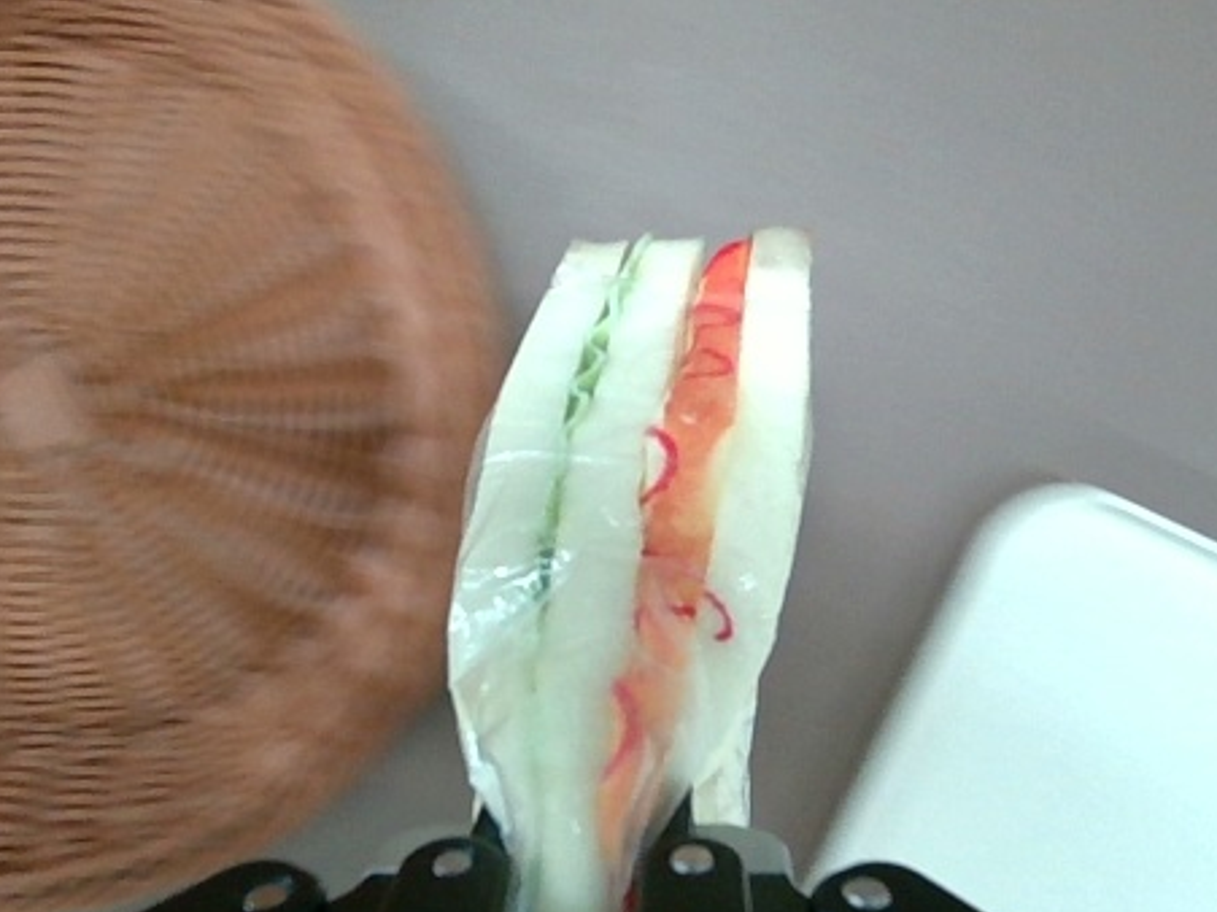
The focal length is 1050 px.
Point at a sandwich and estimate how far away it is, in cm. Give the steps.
Pixel: (632, 592)
Opposite edges: (449, 616), (762, 670)
Size in pixels = sqrt((762 - 449)^2 + (670 - 616)^2) = 318 px
Actual size: about 4.3 cm
Distance from the camera = focal length * actual size / size in pixels = 1050 * 4.3 / 318 = 14.2 cm
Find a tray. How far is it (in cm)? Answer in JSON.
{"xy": [1212, 778], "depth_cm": 35.6}
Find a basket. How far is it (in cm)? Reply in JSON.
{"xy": [71, 400], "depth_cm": 31.9}
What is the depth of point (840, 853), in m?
0.355
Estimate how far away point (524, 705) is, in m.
0.132
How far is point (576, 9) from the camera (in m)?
0.323
